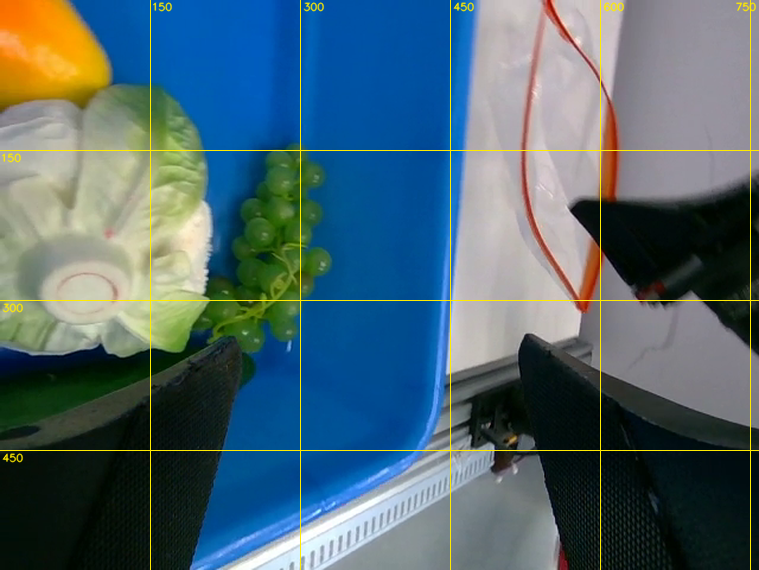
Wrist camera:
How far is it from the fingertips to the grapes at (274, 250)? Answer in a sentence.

The grapes at (274, 250) are 177 mm away.

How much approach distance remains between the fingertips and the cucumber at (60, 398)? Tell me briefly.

Approximately 17 mm.

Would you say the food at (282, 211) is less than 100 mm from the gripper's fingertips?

No.

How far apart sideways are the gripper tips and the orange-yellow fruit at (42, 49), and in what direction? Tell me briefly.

Approximately 129 mm left.

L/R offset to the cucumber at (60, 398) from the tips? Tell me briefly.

152 mm left or so.

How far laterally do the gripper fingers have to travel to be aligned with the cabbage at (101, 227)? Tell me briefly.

Looks like 108 mm left.

